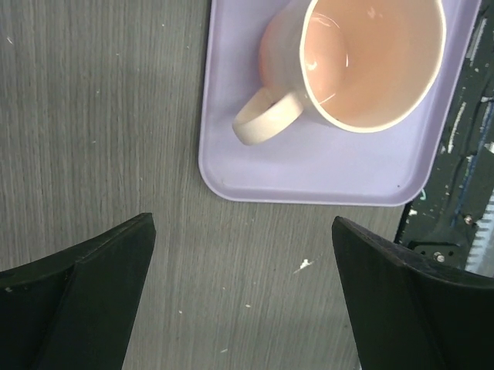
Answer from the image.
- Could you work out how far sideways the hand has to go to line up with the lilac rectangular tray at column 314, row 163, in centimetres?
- From here, 6.1 cm right.
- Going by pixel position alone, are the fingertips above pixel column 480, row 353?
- Yes.
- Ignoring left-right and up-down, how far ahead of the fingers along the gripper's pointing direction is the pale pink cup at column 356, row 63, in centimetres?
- It's 13.7 cm.
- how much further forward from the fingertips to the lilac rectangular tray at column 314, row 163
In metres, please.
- Approximately 0.104 m.
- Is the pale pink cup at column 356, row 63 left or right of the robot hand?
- Right, as far as I can tell.
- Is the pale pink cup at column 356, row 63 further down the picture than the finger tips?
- No.
